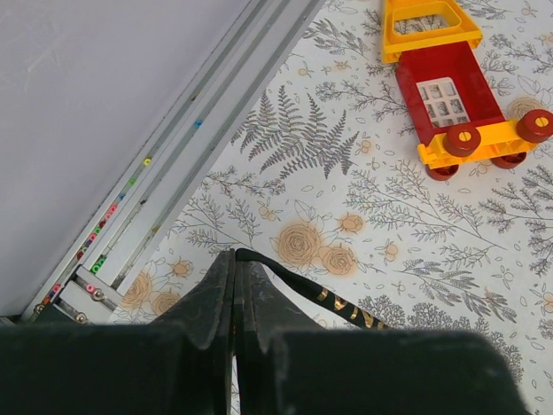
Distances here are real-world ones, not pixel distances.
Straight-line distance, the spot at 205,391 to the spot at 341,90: 398 mm.
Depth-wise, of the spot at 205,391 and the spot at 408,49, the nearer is the spot at 205,391.
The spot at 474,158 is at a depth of 375 mm.
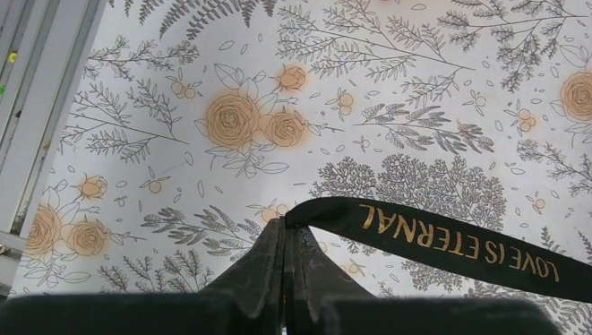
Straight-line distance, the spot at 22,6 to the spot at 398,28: 312 mm.
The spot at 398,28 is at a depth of 301 mm.
